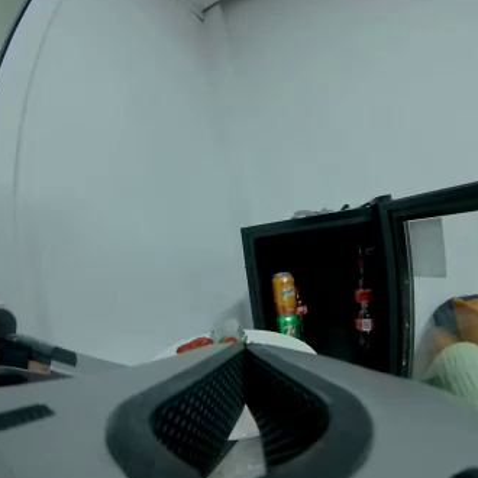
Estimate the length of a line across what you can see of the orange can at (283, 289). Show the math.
Physical size ≈ 10.7 cm
Endpoints: (282, 272), (286, 312)
Size in pixels = √((286 − 282)² + (312 − 272)²) = 40 px
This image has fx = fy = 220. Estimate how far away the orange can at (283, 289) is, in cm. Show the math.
Depth = focal length × physical size / size in pixels = 220 × 10.7 / 40 = 58.9 cm
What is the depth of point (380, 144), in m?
0.71
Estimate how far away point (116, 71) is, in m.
0.57
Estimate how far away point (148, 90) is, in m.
0.67
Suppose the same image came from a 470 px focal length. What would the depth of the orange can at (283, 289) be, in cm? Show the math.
Depth = focal length × physical size / size in pixels = 470 × 10.7 / 40 = 125.7 cm
